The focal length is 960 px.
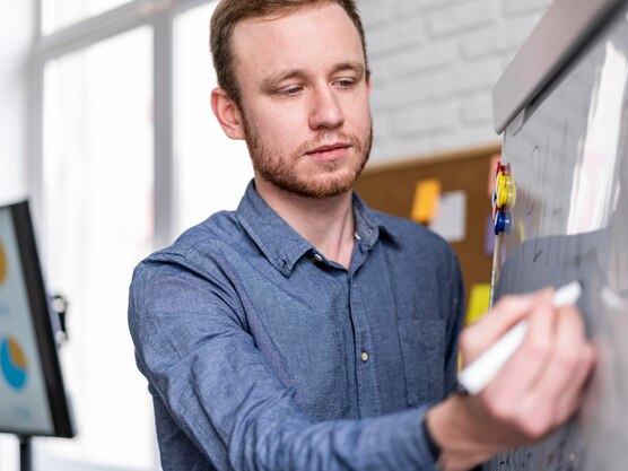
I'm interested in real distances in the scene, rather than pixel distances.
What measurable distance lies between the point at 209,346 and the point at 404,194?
5.01 feet

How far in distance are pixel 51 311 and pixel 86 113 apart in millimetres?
2757

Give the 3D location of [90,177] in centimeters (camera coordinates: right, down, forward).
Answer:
(-96, -25, 412)

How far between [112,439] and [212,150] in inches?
51.7

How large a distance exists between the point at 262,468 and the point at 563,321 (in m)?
0.28

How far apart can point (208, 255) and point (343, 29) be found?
0.33 metres

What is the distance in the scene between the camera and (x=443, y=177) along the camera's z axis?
7.40 ft

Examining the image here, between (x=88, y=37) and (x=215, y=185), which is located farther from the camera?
(x=88, y=37)

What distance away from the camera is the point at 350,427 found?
2.24ft

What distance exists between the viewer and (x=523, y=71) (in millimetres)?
853

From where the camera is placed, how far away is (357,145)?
120 cm

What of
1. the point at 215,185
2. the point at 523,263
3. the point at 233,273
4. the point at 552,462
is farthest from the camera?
the point at 215,185

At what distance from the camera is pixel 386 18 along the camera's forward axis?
8.13 ft

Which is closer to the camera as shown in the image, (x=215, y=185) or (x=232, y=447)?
(x=232, y=447)

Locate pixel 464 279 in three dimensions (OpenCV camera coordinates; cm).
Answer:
(35, 10, 221)

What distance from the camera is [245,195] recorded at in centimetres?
130

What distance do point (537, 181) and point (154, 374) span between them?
42cm

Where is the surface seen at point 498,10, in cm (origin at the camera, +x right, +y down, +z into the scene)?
(41, -50, 216)

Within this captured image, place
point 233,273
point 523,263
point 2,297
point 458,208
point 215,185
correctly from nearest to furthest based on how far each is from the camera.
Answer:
point 523,263
point 233,273
point 2,297
point 458,208
point 215,185

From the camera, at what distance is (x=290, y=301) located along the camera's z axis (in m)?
1.19

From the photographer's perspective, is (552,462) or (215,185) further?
(215,185)

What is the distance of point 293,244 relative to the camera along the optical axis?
1.22 meters

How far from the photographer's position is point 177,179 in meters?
3.51
